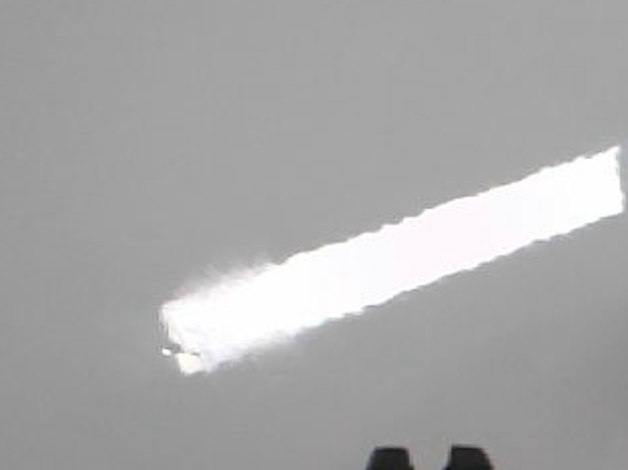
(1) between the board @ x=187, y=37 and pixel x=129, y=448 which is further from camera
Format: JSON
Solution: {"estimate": "board @ x=187, y=37"}
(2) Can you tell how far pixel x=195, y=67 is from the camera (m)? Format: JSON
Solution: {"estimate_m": 0.423}
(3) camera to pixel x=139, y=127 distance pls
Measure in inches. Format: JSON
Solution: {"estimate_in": 15.9}
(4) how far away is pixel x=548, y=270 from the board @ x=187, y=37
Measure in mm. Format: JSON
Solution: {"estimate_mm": 183}
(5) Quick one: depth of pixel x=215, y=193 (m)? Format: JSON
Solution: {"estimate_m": 0.389}
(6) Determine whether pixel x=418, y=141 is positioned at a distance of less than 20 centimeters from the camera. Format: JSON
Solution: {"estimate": false}
